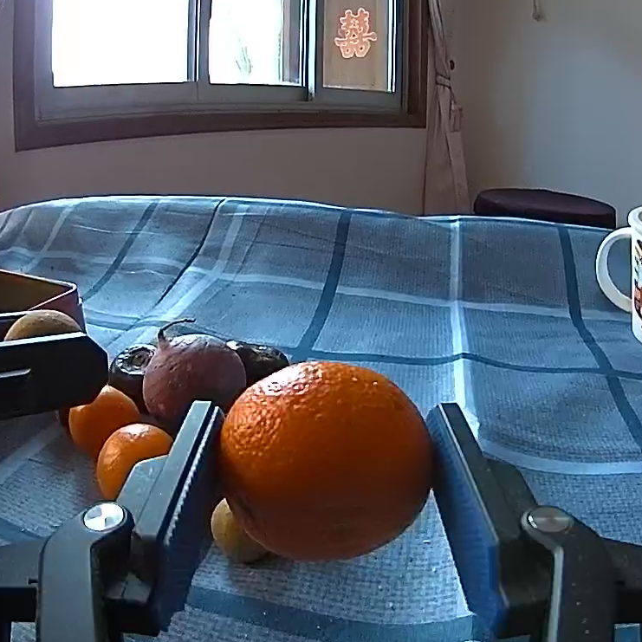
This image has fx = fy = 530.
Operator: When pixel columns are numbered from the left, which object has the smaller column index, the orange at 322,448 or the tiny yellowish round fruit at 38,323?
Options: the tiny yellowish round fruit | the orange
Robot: the tiny yellowish round fruit
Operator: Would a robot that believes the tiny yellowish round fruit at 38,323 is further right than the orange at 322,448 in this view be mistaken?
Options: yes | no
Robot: yes
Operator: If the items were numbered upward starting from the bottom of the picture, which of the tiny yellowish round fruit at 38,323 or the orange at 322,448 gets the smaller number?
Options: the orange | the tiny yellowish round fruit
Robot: the orange
